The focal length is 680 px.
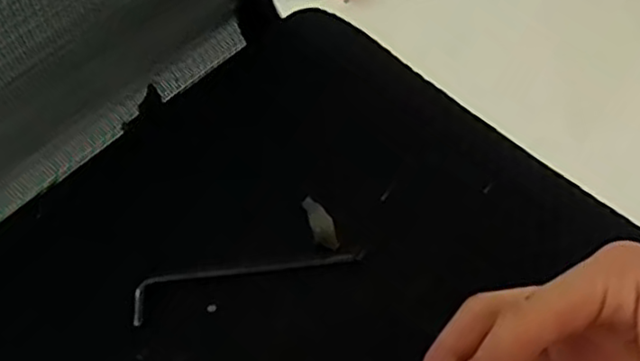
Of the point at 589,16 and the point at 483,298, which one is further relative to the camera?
the point at 589,16

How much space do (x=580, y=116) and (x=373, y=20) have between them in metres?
0.349

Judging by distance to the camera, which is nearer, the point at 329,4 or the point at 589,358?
the point at 589,358

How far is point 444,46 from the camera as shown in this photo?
106.0 cm

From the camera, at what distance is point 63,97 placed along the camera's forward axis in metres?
0.404

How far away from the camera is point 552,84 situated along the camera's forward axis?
1052 mm

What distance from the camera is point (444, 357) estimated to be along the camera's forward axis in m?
0.231

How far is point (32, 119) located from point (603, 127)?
87.3 cm

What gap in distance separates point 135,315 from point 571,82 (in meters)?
0.884

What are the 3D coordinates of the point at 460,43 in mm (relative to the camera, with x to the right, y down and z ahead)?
(218, -212, 1061)

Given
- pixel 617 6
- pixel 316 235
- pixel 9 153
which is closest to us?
pixel 316 235

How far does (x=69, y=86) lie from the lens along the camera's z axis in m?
0.402

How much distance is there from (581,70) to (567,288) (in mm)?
892

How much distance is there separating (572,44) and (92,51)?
0.817 meters

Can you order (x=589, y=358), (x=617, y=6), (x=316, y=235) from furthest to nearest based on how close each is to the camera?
1. (x=617, y=6)
2. (x=316, y=235)
3. (x=589, y=358)

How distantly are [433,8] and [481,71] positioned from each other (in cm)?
13.1

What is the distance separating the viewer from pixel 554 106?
1059mm

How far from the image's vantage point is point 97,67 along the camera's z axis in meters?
0.401

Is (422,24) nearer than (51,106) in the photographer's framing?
No

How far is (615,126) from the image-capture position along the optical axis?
1.028 metres

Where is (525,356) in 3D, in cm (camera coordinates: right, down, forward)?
(6.2, 5.3, 20.6)

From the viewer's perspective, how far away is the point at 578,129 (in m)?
1.054

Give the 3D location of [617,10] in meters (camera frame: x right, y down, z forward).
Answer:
(0.424, -0.242, 0.973)
